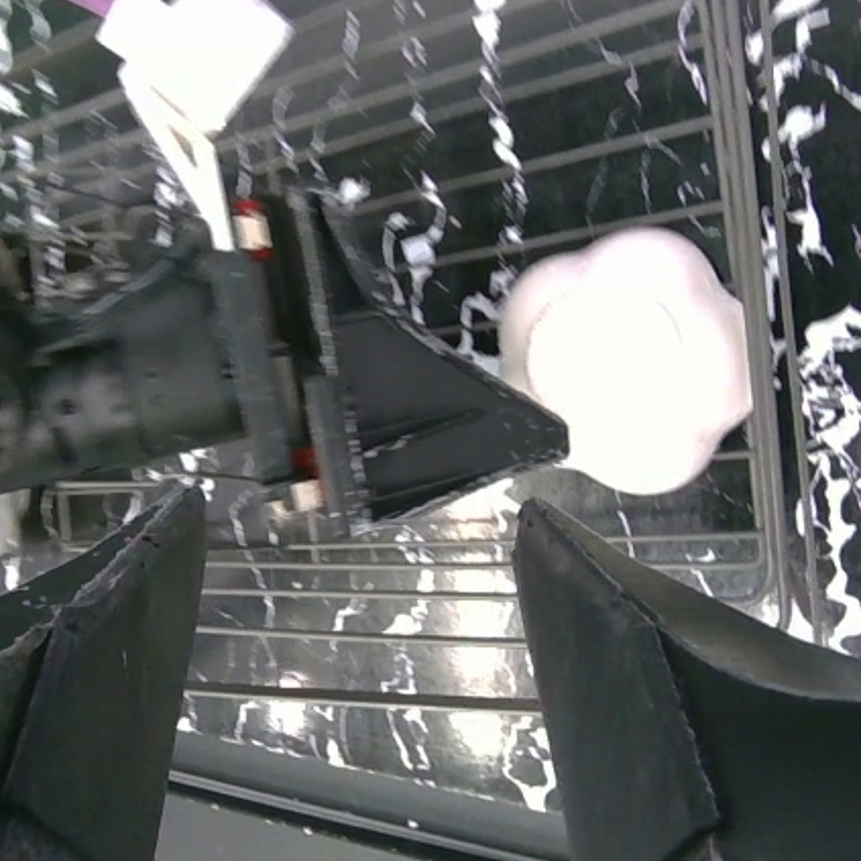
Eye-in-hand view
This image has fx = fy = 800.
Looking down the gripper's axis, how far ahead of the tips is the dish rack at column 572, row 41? 0.247 m
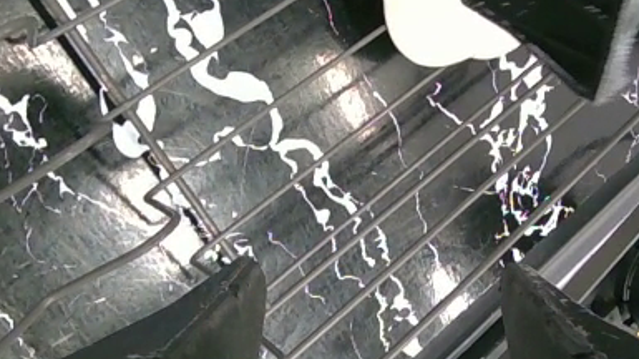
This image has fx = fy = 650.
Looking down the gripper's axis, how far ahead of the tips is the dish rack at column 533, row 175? 0.170 m
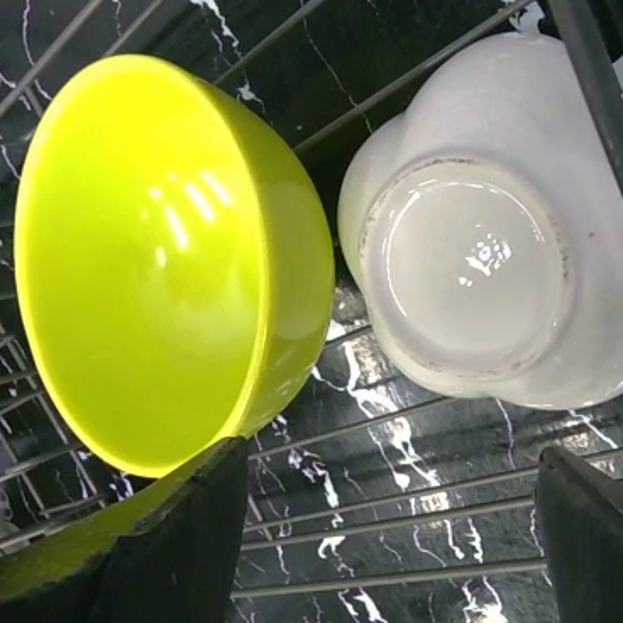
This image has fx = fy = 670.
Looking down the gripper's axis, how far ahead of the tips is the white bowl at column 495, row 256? 0.030 m
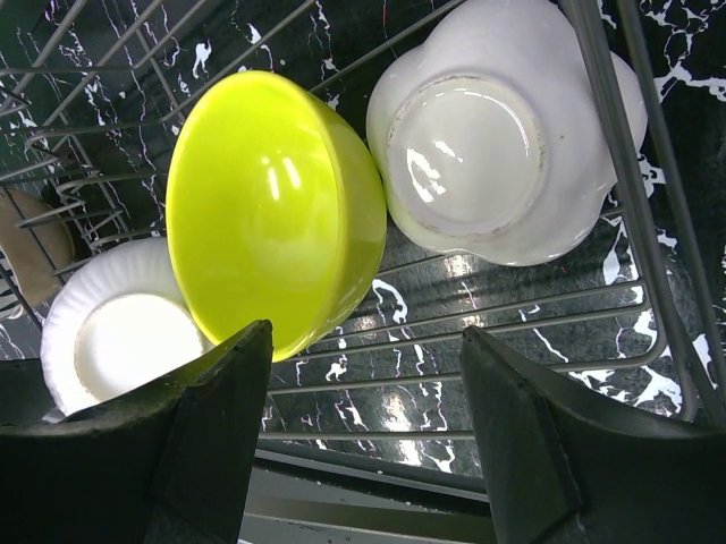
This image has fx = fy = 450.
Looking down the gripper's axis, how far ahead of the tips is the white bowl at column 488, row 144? 0.035 m
